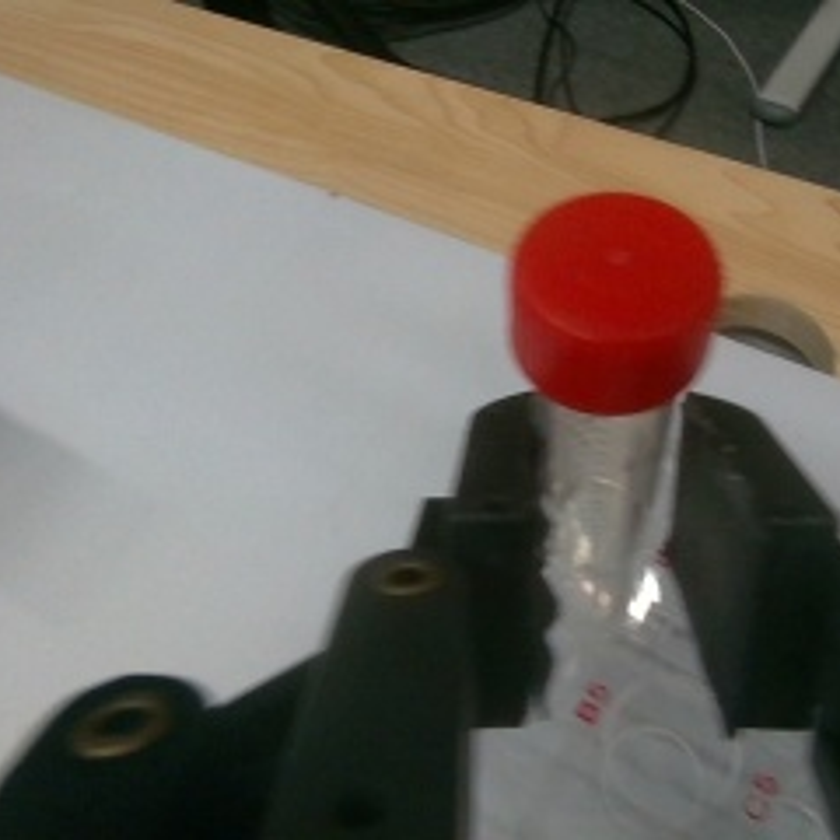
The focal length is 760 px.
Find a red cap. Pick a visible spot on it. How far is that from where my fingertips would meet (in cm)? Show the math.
Where the fingertips would meet: at (594, 463), depth ≈ 11.2 cm
Red cap: at (614, 285), depth ≈ 6.0 cm
Forward = object depth - fingertip depth = 6.0 - 11.2 = -5.2 cm
Right of the fingertips ≈ -0.3 cm
Down from the fingertips ≈ -1.7 cm
Distance = √(forward² + right² + down²) = √((-5.2)² + (-0.3)² + (-1.7)²) = 5.5 cm
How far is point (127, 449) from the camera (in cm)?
21.6
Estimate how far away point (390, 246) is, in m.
0.252
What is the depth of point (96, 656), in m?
0.185
